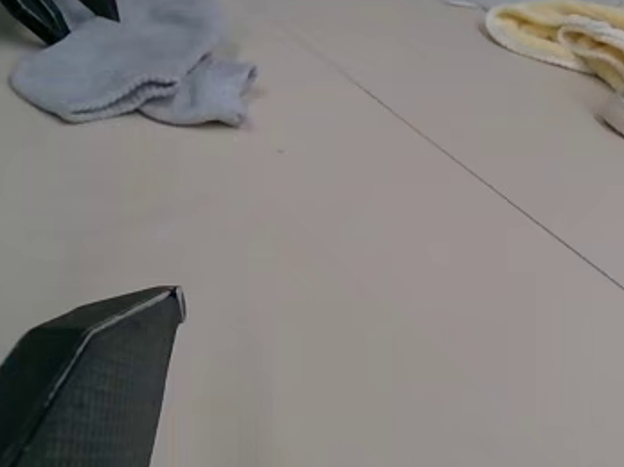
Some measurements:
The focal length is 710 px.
* **farther from viewpoint pixel (621, 302) vs pixel (211, 60):** pixel (211, 60)
* **pixel (85, 94) range from camera (centimetres):** 41
* **true distance pixel (139, 317) to pixel (585, 65) (centimetres):** 74
* **pixel (308, 44) camera depth (centimetres):** 58
* **pixel (621, 302) to pixel (308, 44) straight line (centimetres):** 34
* **pixel (139, 317) camera range (centimetres):** 9
* **pixel (585, 65) distance from viewpoint (centimetres):** 73
* **camera-to-pixel (105, 388) distance (centimetres):** 8
